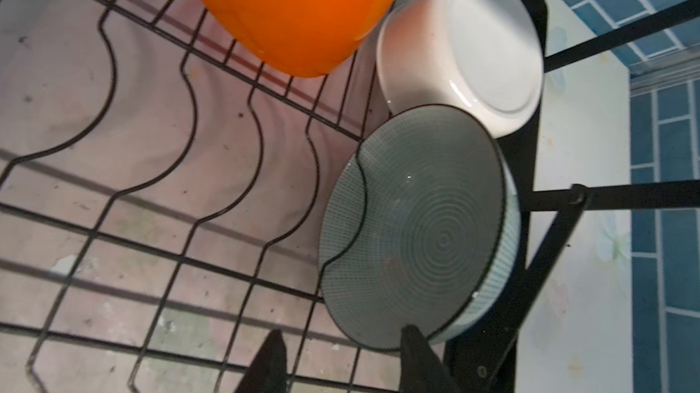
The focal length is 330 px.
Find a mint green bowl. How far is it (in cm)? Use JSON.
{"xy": [421, 271], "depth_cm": 16.8}
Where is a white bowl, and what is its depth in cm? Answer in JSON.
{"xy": [457, 41], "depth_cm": 19.0}
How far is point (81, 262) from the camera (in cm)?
15.0
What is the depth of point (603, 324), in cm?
35.9
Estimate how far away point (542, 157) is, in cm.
35.1
